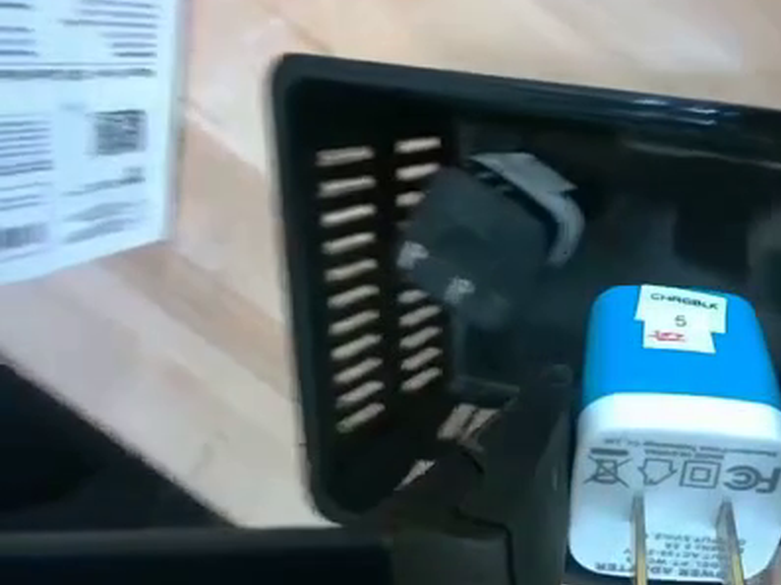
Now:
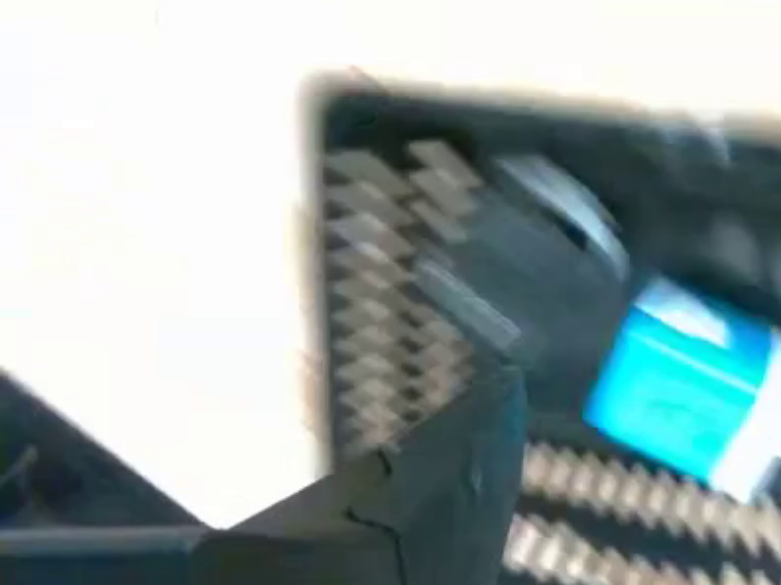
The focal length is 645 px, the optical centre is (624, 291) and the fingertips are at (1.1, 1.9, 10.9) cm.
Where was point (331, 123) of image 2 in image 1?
[295, 98]
